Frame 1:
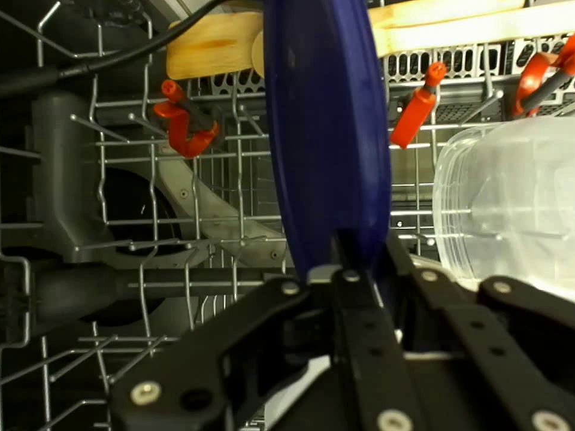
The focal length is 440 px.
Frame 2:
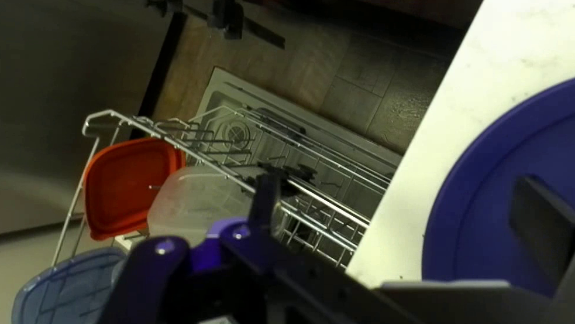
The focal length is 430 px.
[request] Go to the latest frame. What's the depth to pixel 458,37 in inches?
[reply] 41.7 in
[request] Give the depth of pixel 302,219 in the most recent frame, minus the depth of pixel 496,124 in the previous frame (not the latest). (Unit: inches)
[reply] 5.9 in
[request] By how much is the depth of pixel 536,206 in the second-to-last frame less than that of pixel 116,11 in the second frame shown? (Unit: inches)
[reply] 34.1 in
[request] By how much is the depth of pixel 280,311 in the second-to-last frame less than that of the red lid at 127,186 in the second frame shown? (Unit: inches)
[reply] 23.0 in
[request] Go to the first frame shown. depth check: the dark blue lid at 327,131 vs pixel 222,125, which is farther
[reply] pixel 222,125
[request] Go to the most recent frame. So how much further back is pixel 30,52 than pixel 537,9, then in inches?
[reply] 32.9 in
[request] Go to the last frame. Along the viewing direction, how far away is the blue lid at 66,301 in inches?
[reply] 29.0 in
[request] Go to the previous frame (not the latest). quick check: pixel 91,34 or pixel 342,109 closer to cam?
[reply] pixel 342,109
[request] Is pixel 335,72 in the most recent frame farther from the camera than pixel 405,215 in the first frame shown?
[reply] yep
